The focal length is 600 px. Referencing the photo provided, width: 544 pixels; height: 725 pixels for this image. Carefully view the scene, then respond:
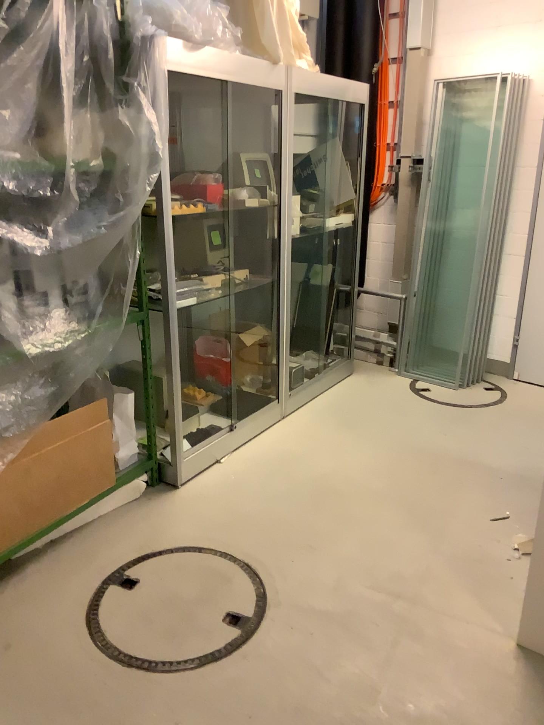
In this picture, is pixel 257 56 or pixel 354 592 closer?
pixel 354 592

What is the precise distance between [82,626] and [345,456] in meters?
1.66

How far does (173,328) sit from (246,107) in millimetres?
2065

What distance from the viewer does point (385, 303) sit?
4762mm

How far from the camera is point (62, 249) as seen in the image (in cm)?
216

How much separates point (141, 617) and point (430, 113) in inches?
151

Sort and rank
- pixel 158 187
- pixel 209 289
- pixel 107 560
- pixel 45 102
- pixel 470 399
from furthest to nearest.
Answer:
pixel 470 399, pixel 209 289, pixel 158 187, pixel 107 560, pixel 45 102

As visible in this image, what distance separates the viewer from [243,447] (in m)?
3.37

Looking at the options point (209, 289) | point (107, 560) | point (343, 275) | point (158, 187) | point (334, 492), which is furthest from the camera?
point (343, 275)

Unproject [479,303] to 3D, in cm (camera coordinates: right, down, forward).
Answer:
(149, -37, 430)

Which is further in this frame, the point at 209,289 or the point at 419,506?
the point at 209,289

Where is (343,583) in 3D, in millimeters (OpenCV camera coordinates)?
(275, 875, 2299)

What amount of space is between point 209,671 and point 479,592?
1.03 metres

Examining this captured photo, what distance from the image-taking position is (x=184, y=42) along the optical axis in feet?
8.50

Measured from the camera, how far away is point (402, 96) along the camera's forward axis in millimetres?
4512

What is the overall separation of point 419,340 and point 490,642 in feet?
10.2

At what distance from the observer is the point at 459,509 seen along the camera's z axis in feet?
9.06

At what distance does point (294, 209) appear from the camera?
3463 mm

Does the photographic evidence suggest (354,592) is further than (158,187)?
No

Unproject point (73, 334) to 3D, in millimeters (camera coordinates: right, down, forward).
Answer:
(-772, -80, 2355)

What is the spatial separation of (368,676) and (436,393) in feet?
8.13

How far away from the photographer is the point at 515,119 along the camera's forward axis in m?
3.96

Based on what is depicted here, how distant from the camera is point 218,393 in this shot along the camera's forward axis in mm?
3689
